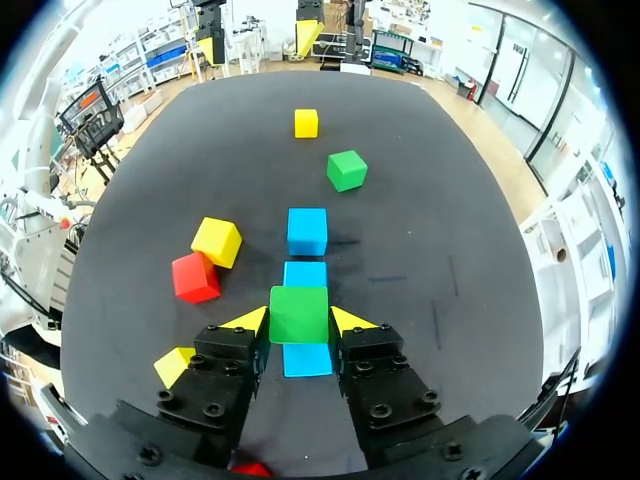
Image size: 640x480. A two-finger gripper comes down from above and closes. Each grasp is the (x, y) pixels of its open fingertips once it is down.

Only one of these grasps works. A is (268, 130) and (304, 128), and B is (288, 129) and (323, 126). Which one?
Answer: B

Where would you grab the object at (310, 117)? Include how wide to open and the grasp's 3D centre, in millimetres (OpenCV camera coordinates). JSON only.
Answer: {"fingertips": [[287, 128], [324, 128]], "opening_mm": 51, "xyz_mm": [0, -146, 270]}

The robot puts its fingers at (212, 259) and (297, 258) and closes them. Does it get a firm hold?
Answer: No

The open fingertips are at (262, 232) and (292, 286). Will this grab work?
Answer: No

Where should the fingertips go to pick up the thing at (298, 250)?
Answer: [[277, 238], [336, 238]]

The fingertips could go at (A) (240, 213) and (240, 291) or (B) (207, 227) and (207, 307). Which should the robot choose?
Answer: B

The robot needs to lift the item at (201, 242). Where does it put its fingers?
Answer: [[194, 233], [239, 301]]

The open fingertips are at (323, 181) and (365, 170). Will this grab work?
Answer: Yes

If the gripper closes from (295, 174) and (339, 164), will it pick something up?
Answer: No

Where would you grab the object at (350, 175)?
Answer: [[312, 164], [373, 196]]

